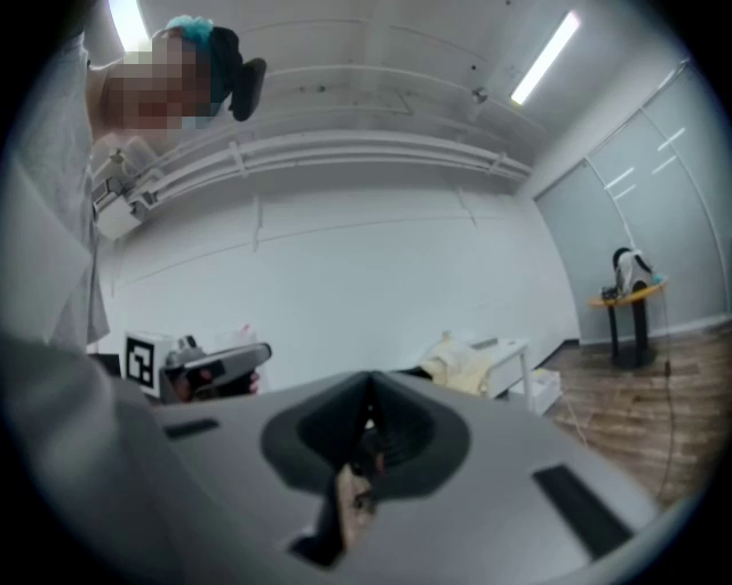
more distant of point (x=430, y=149) / the cream clothing at (x=463, y=365):
point (x=430, y=149)
